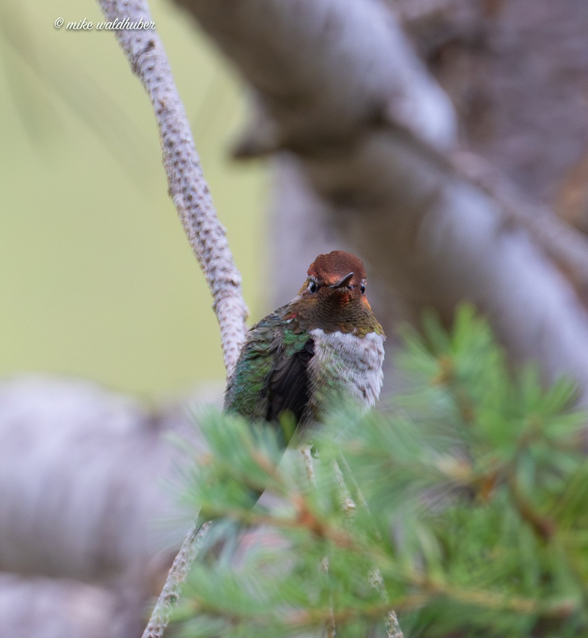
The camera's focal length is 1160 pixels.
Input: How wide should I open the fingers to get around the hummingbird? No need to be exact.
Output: Approx. 38 mm.
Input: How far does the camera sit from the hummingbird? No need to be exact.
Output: Approx. 323 mm.
